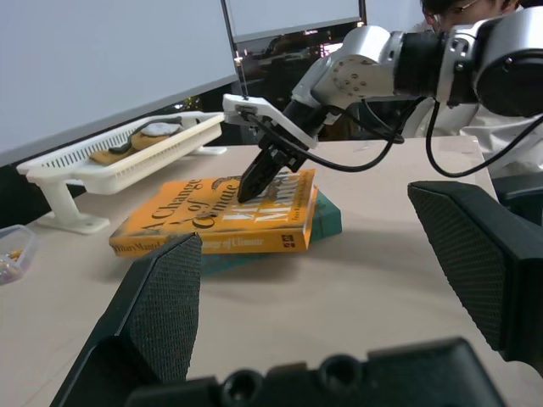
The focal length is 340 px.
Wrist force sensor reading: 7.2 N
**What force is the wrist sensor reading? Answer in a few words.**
7.2 N

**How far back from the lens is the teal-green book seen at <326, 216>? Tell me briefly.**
Roughly 15.9 in from the viewpoint.

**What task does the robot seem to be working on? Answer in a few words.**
Handling stacked items on a table

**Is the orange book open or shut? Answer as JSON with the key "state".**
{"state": "shut"}

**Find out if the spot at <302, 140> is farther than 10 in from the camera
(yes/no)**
yes

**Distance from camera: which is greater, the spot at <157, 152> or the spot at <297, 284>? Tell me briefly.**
The spot at <157, 152> lies farther out.

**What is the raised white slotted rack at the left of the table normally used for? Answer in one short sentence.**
It is normally used to hold or store things on its raised surface.

